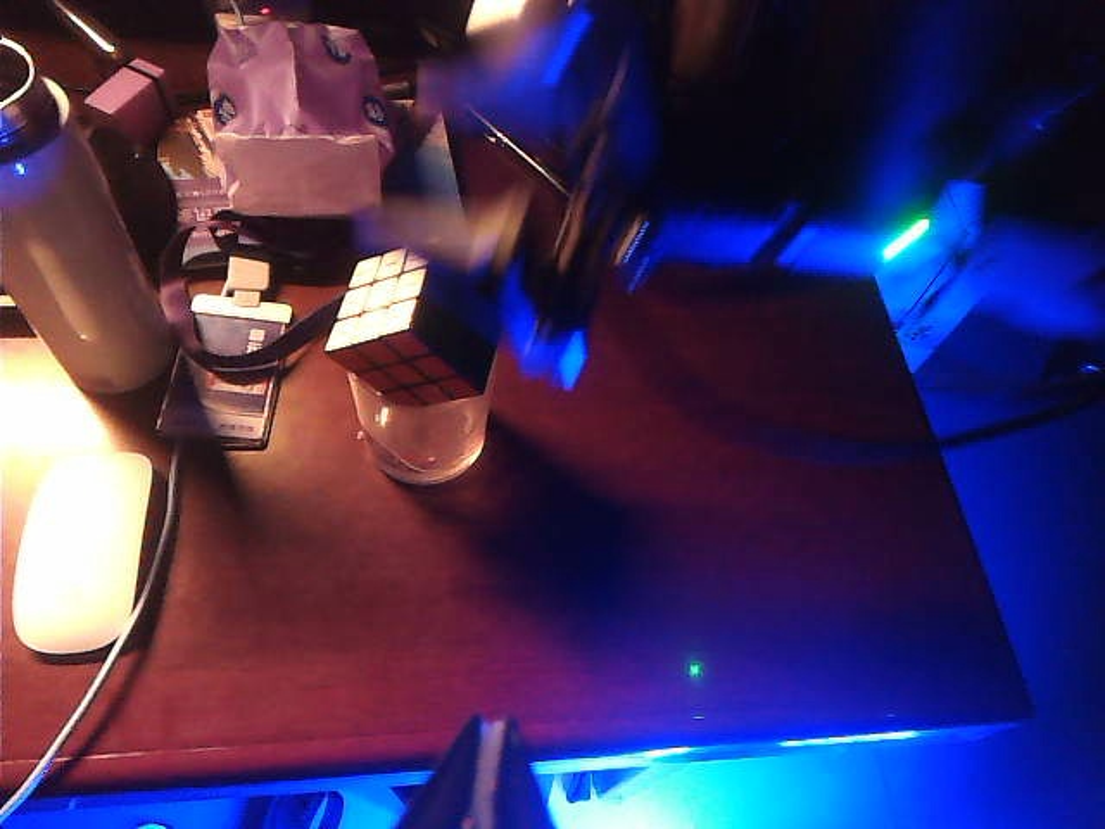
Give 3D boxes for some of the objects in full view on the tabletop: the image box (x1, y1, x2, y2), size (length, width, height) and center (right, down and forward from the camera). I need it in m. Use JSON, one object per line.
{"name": "white computer mouse", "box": [12, 452, 152, 655], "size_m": [0.109, 0.057, 0.018], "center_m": [-0.248, 0.072, 0.425]}

